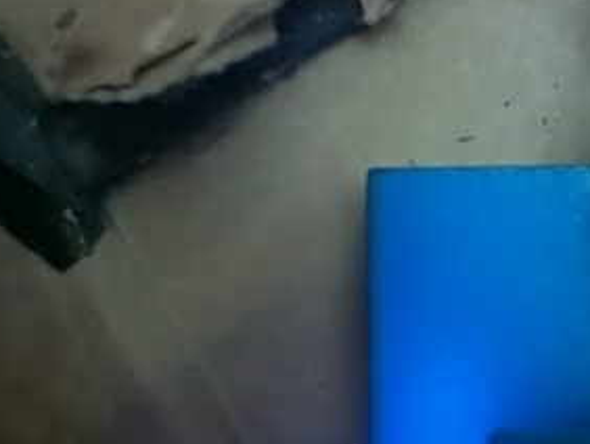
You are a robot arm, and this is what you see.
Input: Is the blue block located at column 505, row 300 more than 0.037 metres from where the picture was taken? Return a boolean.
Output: true
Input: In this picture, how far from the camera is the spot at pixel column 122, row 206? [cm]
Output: 9.8 centimetres
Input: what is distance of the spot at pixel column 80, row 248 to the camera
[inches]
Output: 3.9 inches
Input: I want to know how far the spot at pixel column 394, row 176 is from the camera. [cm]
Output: 7.4 centimetres
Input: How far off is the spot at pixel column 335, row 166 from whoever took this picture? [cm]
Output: 9.2 centimetres
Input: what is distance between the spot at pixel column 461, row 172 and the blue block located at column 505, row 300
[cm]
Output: 1.4 centimetres
